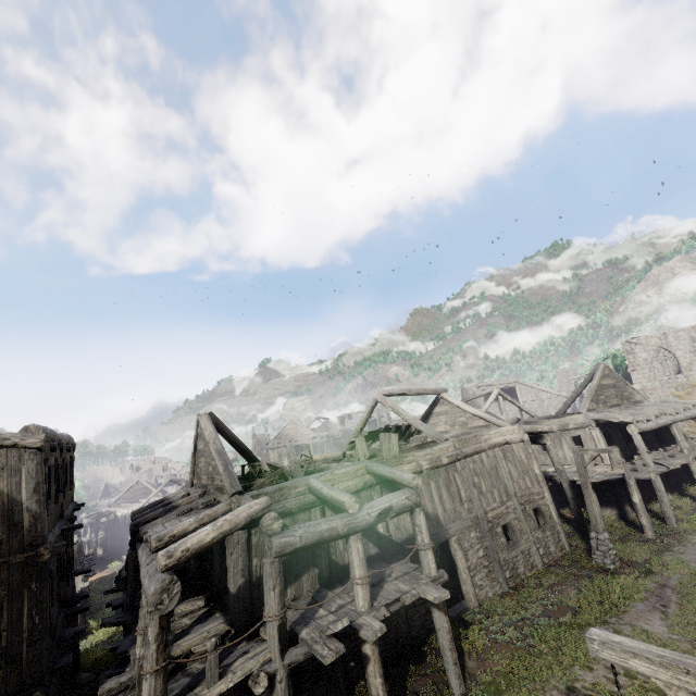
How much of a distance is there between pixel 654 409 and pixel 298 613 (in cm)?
2442

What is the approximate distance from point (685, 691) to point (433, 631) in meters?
10.5

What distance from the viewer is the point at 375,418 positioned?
260 ft

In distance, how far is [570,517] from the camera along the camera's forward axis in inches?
829

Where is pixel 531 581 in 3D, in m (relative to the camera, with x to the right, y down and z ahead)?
(7.34, 9.35, 13.95)

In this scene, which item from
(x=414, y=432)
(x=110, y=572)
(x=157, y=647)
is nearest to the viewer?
(x=157, y=647)

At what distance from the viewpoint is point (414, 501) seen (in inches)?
403

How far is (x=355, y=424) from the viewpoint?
7700cm

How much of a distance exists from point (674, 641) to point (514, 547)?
5.43 meters

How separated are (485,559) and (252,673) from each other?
393 inches

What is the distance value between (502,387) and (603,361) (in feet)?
40.6

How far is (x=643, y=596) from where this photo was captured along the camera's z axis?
11.7m

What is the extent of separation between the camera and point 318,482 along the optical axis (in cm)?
1088

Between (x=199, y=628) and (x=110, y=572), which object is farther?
(x=110, y=572)

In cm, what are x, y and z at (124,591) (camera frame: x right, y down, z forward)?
(-885, 962, 1377)

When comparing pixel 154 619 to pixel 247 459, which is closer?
pixel 154 619

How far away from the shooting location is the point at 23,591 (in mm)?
7934

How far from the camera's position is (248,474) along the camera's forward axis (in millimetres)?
13789

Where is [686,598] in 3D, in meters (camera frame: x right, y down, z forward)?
(10.94, 8.10, 11.24)

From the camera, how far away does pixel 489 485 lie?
15172mm

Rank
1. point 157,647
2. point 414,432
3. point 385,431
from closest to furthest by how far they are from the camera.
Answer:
point 157,647
point 385,431
point 414,432

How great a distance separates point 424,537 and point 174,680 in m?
6.73

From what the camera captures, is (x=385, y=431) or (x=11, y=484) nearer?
(x=11, y=484)
